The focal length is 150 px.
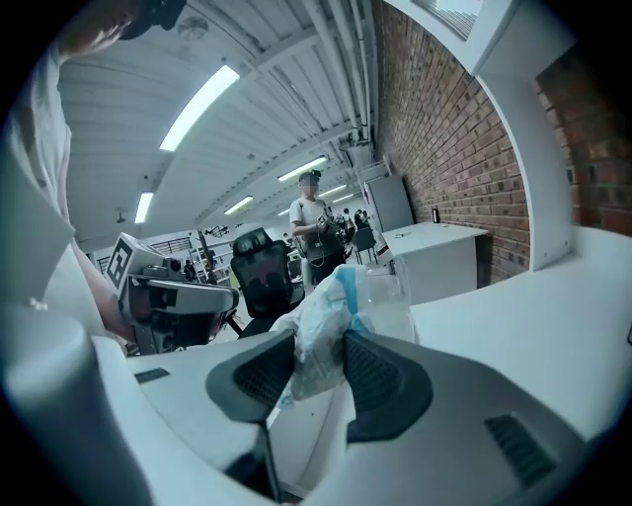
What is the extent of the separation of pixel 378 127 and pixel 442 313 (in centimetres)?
291.8

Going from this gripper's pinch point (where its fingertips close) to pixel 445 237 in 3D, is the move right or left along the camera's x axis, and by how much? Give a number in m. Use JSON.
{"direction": "right", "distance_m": 0.788}

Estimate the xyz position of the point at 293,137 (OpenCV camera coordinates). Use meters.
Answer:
(-0.425, -2.108, 2.307)

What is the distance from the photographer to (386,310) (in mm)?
1432

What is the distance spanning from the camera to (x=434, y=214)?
1262 millimetres

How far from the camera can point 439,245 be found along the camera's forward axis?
69.2 centimetres

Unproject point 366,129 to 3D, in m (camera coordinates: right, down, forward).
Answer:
(0.824, -2.045, 1.987)

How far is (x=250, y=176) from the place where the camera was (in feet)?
9.93

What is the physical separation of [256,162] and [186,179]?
4.653 feet

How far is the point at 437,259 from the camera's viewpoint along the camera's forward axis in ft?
2.34

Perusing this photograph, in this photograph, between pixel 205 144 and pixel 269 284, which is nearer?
pixel 269 284

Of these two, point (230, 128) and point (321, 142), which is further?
point (321, 142)

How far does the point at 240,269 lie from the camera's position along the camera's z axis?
1.14 m

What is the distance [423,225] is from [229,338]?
2.72 metres

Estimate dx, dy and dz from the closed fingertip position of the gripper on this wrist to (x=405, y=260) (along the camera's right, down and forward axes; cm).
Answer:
(51.9, -1.2, 68.4)

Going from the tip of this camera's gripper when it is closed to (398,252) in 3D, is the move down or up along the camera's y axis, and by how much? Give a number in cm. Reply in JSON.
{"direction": "up", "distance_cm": 5.8}

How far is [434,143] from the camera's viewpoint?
0.83m

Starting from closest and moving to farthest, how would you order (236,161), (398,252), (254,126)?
(398,252) < (254,126) < (236,161)

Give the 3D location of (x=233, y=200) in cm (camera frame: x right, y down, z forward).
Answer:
(-221.0, -140.8, 352.5)

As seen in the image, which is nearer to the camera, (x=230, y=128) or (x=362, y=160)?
(x=230, y=128)

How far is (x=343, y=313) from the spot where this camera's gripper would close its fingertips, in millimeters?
30

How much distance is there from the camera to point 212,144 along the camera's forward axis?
1695mm

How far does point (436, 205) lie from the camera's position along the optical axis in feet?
3.83

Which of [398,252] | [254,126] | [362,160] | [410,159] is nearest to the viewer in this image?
[398,252]

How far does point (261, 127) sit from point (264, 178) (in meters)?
1.43

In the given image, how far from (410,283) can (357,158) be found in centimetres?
336.0

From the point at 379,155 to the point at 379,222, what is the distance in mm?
1728
